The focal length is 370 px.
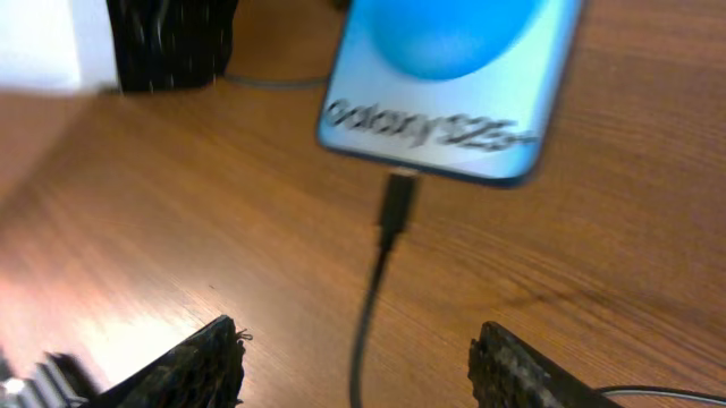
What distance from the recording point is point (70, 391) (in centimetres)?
38.6

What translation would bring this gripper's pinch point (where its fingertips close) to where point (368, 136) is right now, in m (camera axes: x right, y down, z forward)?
(0.003, -0.057, 0.027)

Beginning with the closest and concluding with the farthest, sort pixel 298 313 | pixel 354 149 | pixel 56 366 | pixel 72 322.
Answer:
pixel 354 149 → pixel 298 313 → pixel 56 366 → pixel 72 322

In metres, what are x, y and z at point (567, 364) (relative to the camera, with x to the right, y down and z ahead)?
(0.160, 0.124, 0.280)

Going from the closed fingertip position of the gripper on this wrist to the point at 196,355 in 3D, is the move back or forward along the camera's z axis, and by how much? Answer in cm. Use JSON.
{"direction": "back", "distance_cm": 2.3}

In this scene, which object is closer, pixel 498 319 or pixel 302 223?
pixel 498 319

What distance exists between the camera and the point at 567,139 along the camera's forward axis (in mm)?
356

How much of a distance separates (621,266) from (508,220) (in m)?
0.093

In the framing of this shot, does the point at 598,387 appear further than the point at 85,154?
No

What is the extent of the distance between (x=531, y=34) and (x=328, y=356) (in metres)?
0.314

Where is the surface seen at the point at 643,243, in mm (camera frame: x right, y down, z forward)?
(233, 33, 298)

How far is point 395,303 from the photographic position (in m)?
0.341

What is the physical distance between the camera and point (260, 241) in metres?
0.418

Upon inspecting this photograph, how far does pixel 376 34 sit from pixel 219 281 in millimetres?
361

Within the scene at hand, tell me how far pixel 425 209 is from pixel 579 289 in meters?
0.149

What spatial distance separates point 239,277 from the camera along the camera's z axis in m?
0.407

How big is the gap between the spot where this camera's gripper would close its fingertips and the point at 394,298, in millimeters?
257

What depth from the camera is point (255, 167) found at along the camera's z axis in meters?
0.469

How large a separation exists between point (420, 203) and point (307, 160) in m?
0.152

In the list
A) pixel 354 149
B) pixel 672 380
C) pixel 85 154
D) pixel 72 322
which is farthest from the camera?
pixel 85 154

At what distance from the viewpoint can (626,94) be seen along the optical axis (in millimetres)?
356

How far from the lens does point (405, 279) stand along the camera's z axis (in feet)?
1.141

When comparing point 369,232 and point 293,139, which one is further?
point 293,139

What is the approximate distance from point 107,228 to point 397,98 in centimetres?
53.9

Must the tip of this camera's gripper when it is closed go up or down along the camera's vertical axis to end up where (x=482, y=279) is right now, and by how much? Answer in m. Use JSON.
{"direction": "down", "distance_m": 0.033}

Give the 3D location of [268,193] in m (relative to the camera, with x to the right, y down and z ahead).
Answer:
(-0.110, -0.012, 0.444)

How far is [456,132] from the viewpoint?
0.355 feet
